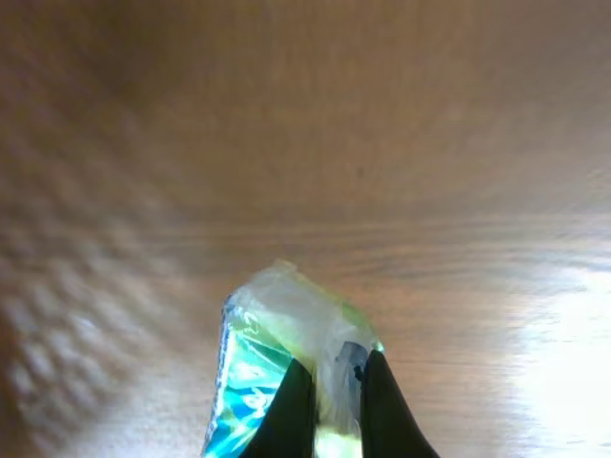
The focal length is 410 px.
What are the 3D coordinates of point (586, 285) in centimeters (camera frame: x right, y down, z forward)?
(16.2, 3.3, 22.3)

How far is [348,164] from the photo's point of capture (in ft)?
0.73

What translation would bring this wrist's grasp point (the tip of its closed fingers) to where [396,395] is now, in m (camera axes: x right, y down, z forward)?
(0.009, -0.004, -0.021)

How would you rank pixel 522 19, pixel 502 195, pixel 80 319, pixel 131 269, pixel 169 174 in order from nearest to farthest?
pixel 522 19, pixel 502 195, pixel 169 174, pixel 131 269, pixel 80 319

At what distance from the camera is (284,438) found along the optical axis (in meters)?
0.06

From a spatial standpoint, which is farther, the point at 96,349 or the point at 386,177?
the point at 96,349

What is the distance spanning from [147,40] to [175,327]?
0.564ft

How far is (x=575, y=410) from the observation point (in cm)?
25.5

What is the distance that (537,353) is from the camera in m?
0.24

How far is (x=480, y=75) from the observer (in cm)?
19.5

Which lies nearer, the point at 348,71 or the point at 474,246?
the point at 348,71

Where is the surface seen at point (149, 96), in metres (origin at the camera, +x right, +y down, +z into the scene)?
(-0.082, -0.070, 0.226)

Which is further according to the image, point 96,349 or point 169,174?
point 96,349

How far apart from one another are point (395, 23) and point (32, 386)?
34.5 cm

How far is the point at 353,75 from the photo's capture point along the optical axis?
20.5 cm

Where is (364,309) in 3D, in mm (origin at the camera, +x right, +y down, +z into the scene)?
(37, 49, 251)

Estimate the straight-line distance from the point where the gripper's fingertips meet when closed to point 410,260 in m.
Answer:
0.15

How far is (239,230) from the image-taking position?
246mm

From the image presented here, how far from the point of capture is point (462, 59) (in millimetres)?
194

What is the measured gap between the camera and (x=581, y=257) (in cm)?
21.8

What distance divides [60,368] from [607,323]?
36.4 centimetres

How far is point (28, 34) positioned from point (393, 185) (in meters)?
0.20

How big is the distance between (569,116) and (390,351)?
0.17m

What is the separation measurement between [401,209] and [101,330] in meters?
0.21

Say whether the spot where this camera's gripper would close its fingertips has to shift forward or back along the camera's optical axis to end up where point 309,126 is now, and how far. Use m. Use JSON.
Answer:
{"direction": "forward", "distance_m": 0.123}

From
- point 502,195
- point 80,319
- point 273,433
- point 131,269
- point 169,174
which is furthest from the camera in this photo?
point 80,319

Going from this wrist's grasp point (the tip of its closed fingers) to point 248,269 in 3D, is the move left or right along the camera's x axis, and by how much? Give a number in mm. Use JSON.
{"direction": "left", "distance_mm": 41}
